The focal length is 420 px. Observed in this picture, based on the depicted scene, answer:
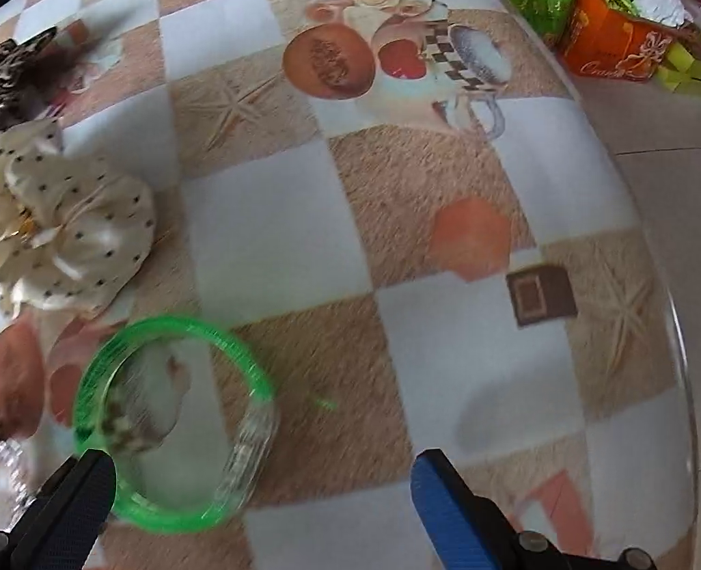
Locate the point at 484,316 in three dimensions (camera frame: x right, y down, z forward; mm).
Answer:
(47, 10, 142)

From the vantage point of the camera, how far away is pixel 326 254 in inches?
5.98

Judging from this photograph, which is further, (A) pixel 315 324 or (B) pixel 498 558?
(A) pixel 315 324

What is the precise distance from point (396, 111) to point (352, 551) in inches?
6.64

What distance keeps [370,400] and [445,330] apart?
0.035 metres

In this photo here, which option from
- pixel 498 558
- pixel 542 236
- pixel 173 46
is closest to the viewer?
pixel 498 558

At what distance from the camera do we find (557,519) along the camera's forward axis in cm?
12.1

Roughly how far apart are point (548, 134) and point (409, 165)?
6.7 centimetres

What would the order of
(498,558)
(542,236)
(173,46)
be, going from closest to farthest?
1. (498,558)
2. (542,236)
3. (173,46)

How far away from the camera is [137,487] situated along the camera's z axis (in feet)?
0.418

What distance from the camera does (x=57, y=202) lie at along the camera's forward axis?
131 millimetres

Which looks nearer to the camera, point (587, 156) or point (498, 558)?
point (498, 558)

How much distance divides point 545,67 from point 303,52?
119 millimetres

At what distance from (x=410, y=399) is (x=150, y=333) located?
9.6 cm

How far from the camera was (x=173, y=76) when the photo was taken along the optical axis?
0.181 metres

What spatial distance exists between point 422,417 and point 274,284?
7.0 cm

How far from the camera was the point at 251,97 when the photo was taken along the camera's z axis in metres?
0.173

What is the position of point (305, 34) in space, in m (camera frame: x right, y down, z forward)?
(-0.015, -0.126, 0.183)

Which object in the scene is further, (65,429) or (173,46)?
(173,46)

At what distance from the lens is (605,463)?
0.410ft

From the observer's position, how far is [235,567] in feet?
0.395

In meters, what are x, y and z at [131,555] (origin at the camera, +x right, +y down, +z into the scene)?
(-0.080, 0.103, 0.119)

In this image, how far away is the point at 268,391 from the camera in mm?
129
